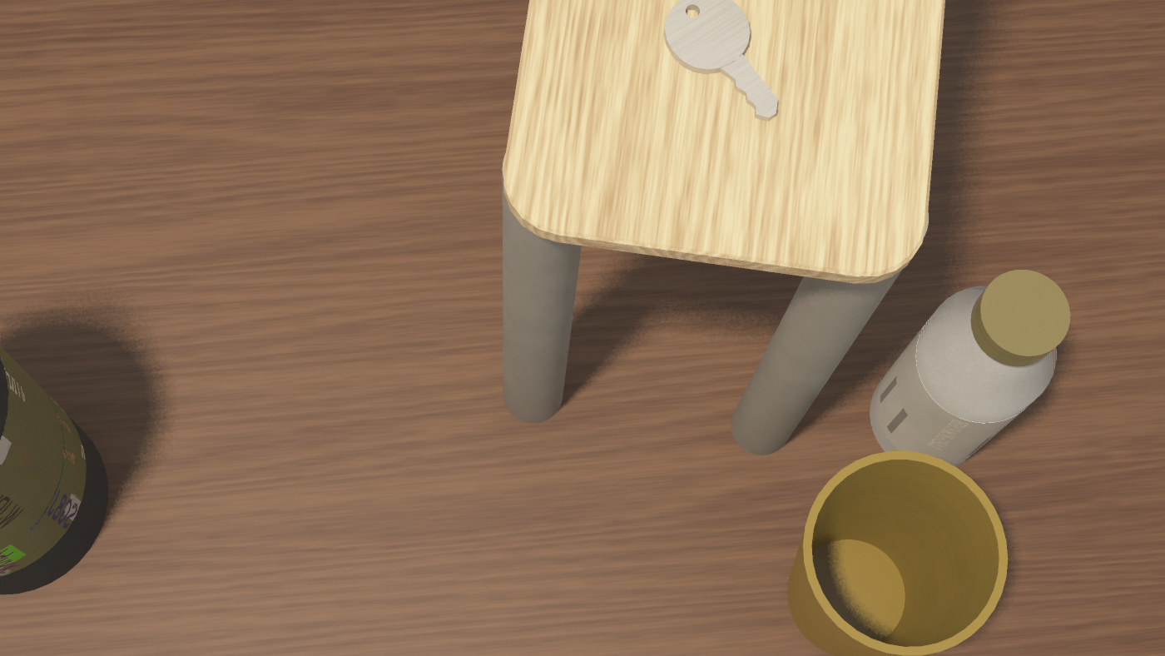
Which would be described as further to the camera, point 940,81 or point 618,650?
point 940,81

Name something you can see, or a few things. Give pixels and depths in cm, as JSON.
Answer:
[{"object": "bottle", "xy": [972, 367], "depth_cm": 61.8}]

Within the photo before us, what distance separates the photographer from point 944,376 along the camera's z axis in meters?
0.63

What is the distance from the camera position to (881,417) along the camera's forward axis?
715 mm

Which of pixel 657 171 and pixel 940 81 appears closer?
pixel 657 171

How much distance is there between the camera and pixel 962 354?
0.62 metres

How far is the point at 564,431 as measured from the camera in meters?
0.73

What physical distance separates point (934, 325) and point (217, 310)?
290mm

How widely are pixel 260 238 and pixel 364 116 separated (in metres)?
0.07

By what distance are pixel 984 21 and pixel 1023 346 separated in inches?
9.50

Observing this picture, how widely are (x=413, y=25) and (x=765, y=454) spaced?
238mm

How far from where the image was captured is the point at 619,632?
0.71m

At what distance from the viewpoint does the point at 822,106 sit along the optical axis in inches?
19.69

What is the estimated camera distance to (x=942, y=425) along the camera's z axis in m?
0.66

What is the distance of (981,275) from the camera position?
29.70 inches

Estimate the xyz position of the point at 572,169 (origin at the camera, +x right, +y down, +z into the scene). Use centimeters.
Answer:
(-0.3, -4.3, 49.2)

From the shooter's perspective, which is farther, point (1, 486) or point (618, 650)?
point (618, 650)

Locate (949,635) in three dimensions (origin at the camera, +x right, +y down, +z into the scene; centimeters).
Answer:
(12.4, 10.4, 61.3)
